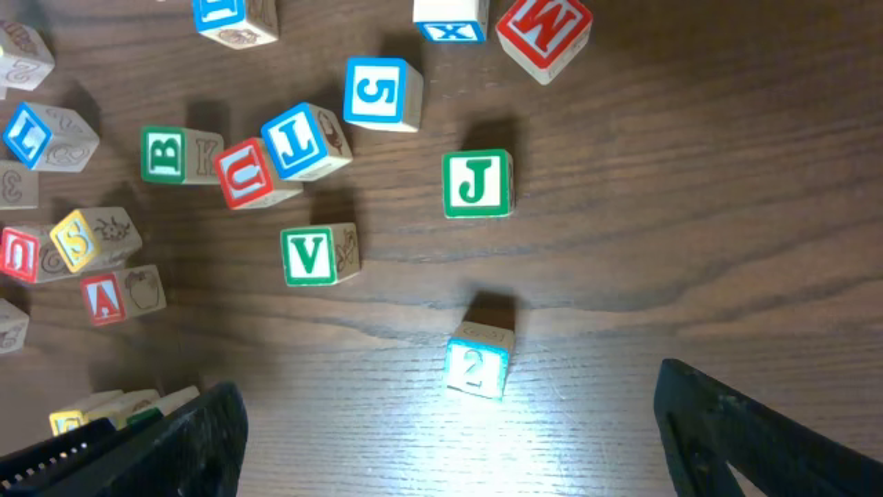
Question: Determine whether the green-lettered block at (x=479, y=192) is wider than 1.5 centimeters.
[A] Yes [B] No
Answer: A

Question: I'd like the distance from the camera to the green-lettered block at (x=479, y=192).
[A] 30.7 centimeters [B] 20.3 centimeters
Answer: B

